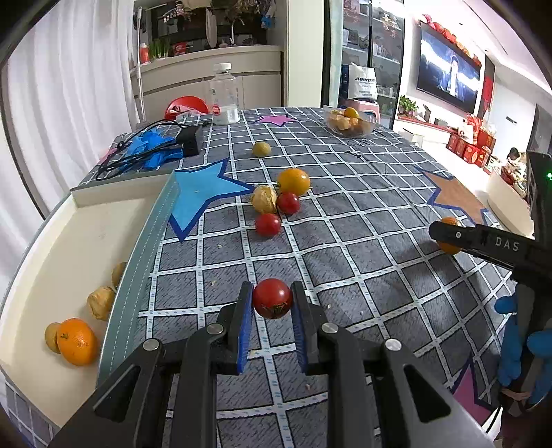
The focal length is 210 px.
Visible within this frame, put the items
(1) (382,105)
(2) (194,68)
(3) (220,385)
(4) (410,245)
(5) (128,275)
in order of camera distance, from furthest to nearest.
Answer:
(1) (382,105)
(2) (194,68)
(4) (410,245)
(5) (128,275)
(3) (220,385)

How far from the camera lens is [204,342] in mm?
69

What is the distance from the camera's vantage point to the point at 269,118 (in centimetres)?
48.9

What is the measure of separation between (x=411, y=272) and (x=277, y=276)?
0.124 metres

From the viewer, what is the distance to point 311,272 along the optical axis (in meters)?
0.167

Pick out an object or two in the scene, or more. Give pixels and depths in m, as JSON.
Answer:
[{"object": "checked tablecloth", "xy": [345, 248], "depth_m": 0.184}]

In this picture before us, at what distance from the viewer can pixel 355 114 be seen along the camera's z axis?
0.397 m

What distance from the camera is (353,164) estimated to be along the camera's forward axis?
30.1 cm

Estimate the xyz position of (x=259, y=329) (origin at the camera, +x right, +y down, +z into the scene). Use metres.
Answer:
(-0.007, 0.065, 0.134)

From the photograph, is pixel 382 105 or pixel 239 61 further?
pixel 382 105

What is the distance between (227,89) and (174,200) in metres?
0.343

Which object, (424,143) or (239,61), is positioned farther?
(424,143)

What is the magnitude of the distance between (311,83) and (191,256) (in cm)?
158.4

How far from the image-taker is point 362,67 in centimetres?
117.9

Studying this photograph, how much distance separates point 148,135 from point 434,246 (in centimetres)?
51.5

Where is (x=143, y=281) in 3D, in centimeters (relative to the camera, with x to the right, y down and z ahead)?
(-10.6, 3.9, 15.2)

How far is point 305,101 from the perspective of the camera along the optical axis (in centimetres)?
133.7

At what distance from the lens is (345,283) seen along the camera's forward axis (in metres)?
0.158
